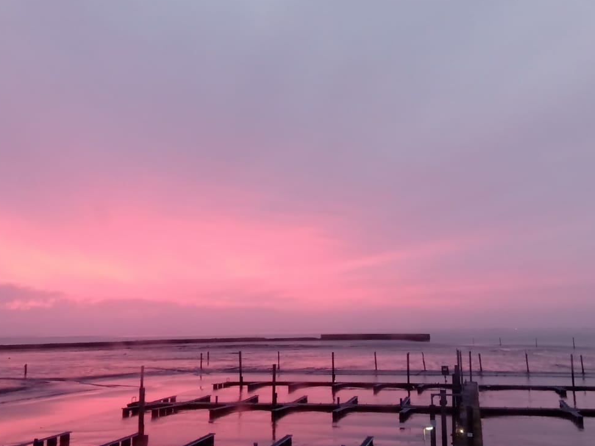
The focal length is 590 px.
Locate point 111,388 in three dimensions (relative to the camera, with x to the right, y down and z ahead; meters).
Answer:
(-18.57, 16.61, 60.07)

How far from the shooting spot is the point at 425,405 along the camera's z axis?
44.2 meters

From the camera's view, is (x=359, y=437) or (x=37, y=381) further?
(x=37, y=381)

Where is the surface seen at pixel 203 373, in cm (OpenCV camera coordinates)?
(-1202, 1932, 7659)

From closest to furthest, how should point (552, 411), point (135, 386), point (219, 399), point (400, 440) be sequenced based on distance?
point (400, 440), point (552, 411), point (219, 399), point (135, 386)

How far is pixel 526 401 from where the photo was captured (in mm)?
46003

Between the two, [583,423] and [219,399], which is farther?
[219,399]

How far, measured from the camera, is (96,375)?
7538 cm

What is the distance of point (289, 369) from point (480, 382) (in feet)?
99.4

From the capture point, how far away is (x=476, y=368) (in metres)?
78.9

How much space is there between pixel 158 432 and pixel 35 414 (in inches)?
498

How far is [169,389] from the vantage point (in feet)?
190

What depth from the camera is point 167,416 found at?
41.4 meters

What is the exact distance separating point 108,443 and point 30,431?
34.8ft

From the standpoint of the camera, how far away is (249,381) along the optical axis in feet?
207

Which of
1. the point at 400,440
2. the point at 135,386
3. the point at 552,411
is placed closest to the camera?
the point at 400,440

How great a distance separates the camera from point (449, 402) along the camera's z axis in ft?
156

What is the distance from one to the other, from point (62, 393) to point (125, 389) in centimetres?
577

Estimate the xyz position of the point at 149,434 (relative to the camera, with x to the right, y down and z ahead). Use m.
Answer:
(-8.52, 12.20, 34.73)

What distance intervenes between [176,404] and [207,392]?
38.1 feet

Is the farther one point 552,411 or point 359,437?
point 552,411

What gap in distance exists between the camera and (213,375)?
74.4 meters

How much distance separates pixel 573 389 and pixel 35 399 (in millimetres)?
45029
